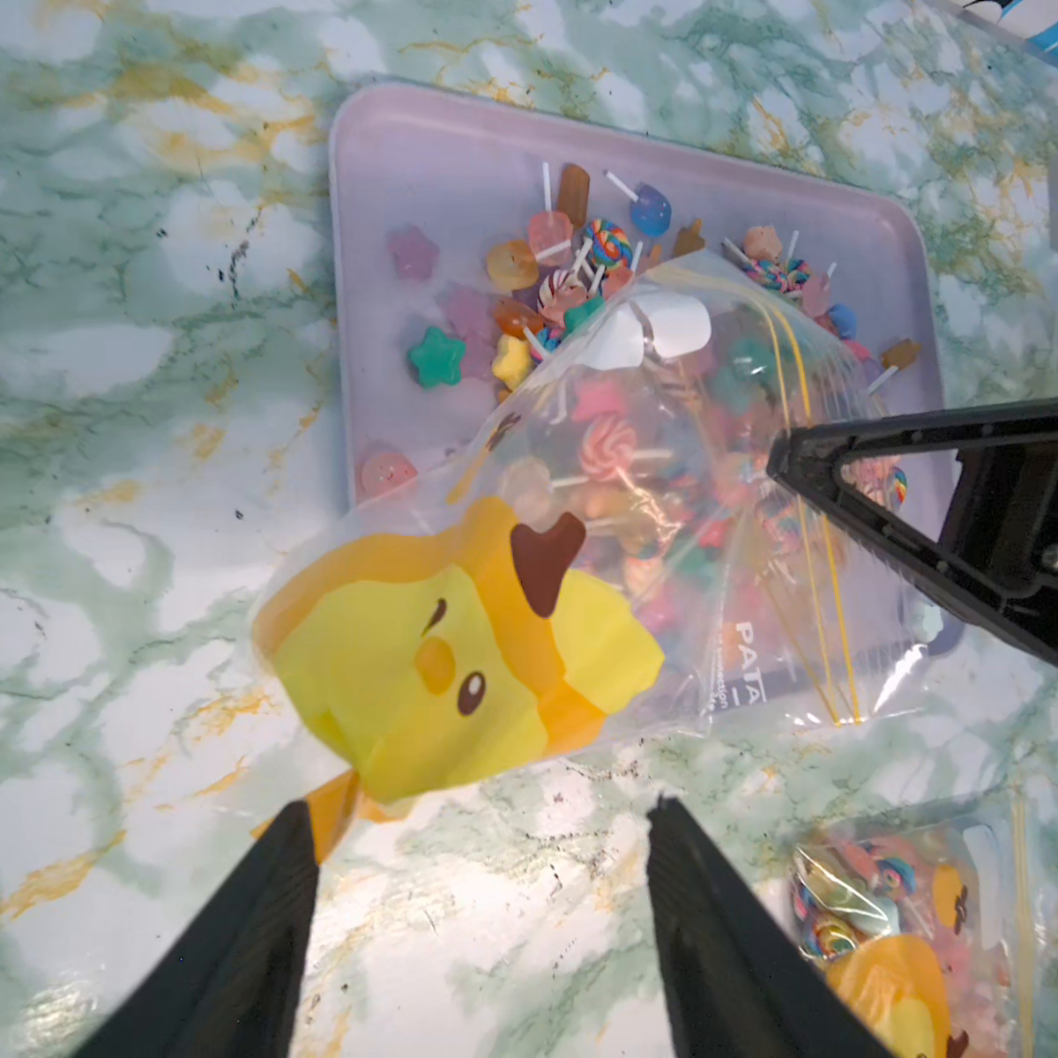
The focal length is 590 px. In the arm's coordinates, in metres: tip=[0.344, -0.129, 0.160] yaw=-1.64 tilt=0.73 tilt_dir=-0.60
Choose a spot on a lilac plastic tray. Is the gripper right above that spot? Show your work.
Lilac plastic tray: at (422, 146)
Going straight down, the gripper lands at: (313, 691)
Gap right in the image ≈ 0.039 m
Gap up in the image ≈ 0.221 m
Image right, in the arm's axes = (cos(yaw), sin(yaw)) = (cos(-1.64), sin(-1.64)) = (-0.069, -0.998)
Image up, in the arm's axes = (-sin(yaw), cos(yaw)) = (0.998, -0.069)
Move = gap right × image right + gap up × image up = 0.039 × (-0.069, -0.998) + 0.221 × (0.998, -0.069) = (0.218, -0.054) m
Goal = tip + move = (0.344, -0.129) + (0.218, -0.054) = (0.562, -0.183) m
Distance to move = √(0.218² + (-0.054)²) = 0.225 m
Lined up (within 0.02 m)? 0.225 ≥ 0.02, so no
